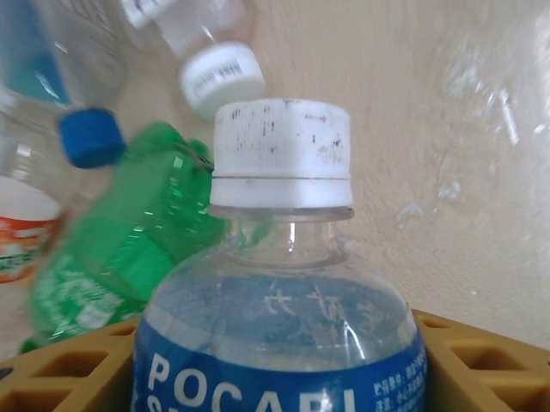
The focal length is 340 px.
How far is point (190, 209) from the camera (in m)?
0.15
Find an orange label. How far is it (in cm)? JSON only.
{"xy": [23, 238], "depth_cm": 18.3}
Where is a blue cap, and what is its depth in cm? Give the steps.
Location: (92, 141)
Edges: (85, 110), (99, 166)
Size in pixels = √((99 - 85)² + (166 - 110)²) = 58 px
Physical size ≈ 3.1 cm
Depth = focal length × physical size / size in pixels = 340 × 3.1 / 58 = 18.2 cm
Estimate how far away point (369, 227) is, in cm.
17.3
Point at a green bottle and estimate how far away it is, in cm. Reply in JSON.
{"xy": [149, 222], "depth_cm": 14.5}
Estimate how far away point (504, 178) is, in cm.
15.7
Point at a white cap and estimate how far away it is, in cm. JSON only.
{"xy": [284, 150], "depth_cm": 6.9}
